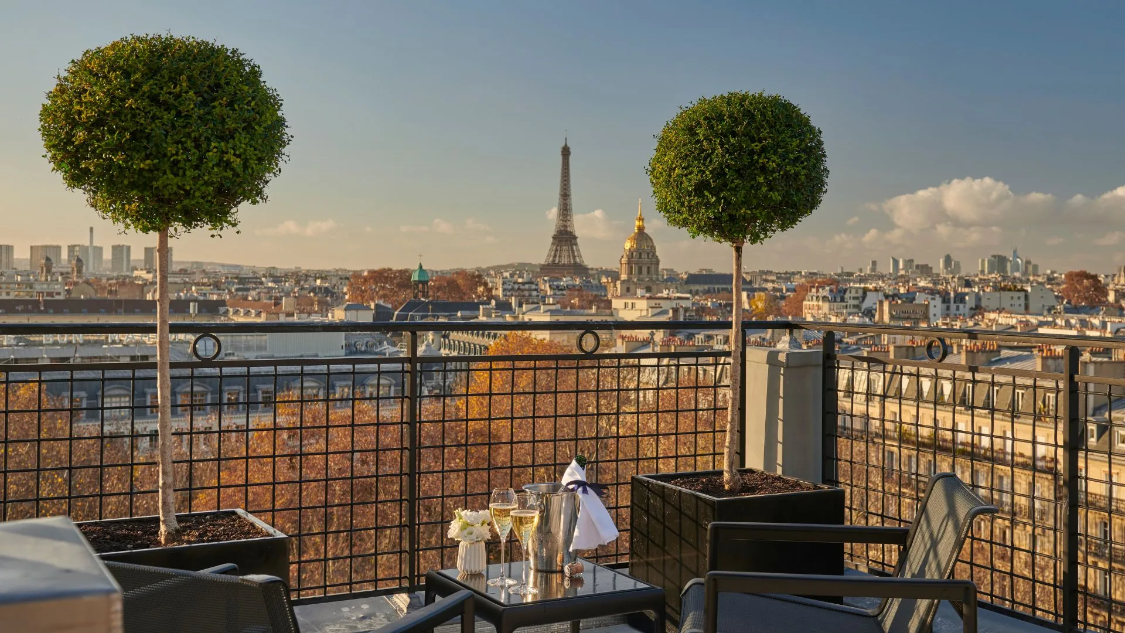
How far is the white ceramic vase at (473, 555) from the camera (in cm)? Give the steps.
Edges: (471, 541), (471, 574)
True size ≈ 8.5 cm
Apparent size = 574 - 541 = 33 px
Focal length ≈ 960 px
Distance = focal length × true size / apparent size = 960 × 8.5 / 33 = 247.3 cm
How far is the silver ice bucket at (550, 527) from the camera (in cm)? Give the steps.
Edges: (549, 482), (561, 571)
True size ≈ 23.0 cm
Apparent size = √((561 - 549)² + (571 - 482)²) = 90 px
Distance = focal length × true size / apparent size = 960 × 23.0 / 90 = 245.3 cm
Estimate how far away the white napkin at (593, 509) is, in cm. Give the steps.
Edges: (581, 455), (591, 549)
True size ≈ 25.2 cm
Apparent size = √((591 - 581)² + (549 - 455)²) = 95 px
Distance = focal length × true size / apparent size = 960 × 25.2 / 95 = 254.7 cm
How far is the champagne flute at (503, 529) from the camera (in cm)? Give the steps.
Edges: (503, 488), (503, 587)
True size ≈ 24.8 cm
Apparent size = 587 - 488 = 99 px
Distance = focal length × true size / apparent size = 960 × 24.8 / 99 = 240.5 cm
